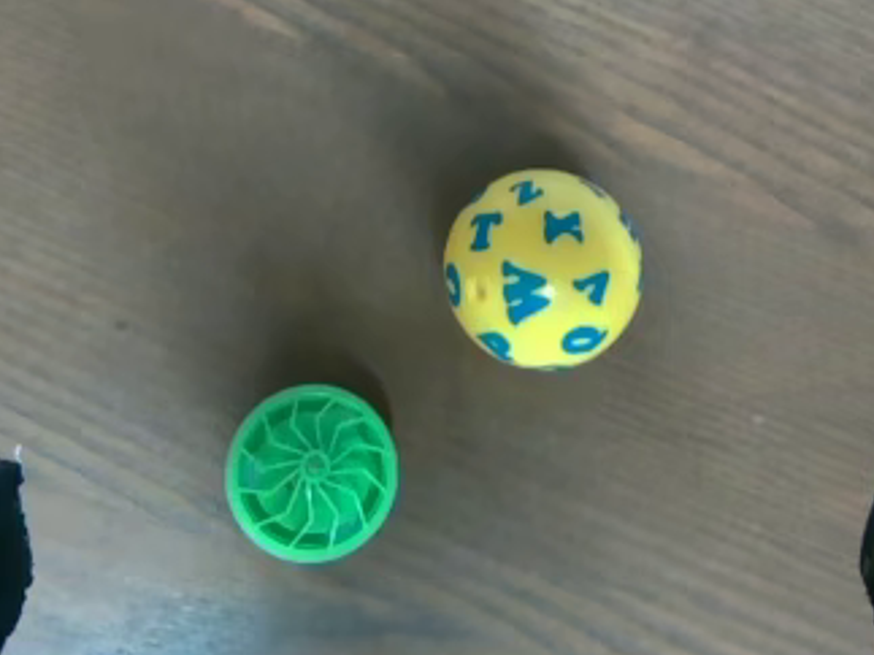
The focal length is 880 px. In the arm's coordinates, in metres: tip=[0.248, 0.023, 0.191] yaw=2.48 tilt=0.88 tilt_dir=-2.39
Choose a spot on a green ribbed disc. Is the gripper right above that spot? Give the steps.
Green ribbed disc: pixel (309, 480)
Spot straight below the gripper: (317, 554)
Offset right in the picture ≈ -0.004 m
Offset up in the picture ≈ 0.020 m
Picture right, in the arm's axes = (cos(yaw), sin(yaw)) = (cos(2.48), sin(2.48)) = (-0.789, 0.614)
Picture up, in the arm's axes = (-sin(yaw), cos(yaw)) = (-0.614, -0.789)
Move = offset right * picture right + offset up * picture up = -0.004 * (-0.789, 0.614) + 0.020 * (-0.614, -0.789) = (-0.009, -0.018) m
New position = tip + move = (0.248, 0.023) + (-0.009, -0.018) = (0.239, 0.005) m
Length of the move = sqrt((-0.009)^2 + (-0.018)^2) = 0.02012 m
Lined up (within 0.02 m)? 0.02012 >= 0.02, so no
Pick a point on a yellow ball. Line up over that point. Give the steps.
Yellow ball: pixel (545, 255)
Spot straight below the gripper: (317, 554)
Offset right in the picture ≈ 0.059 m
Offset up in the picture ≈ 0.082 m
Picture right, in the arm's axes = (cos(yaw), sin(yaw)) = (cos(2.48), sin(2.48)) = (-0.789, 0.614)
Picture up, in the arm's axes = (-sin(yaw), cos(yaw)) = (-0.614, -0.789)
Move = offset right * picture right + offset up * picture up = 0.059 * (-0.789, 0.614) + 0.082 * (-0.614, -0.789) = (-0.097, -0.028) m
New position = tip + move = (0.248, 0.023) + (-0.097, -0.028) = (0.151, -0.005) m
Length of the move = sqrt((-0.097)^2 + (-0.028)^2) = 0.101 m
Lined up before the move (within 0.02 m)? 0.101 >= 0.02, so no
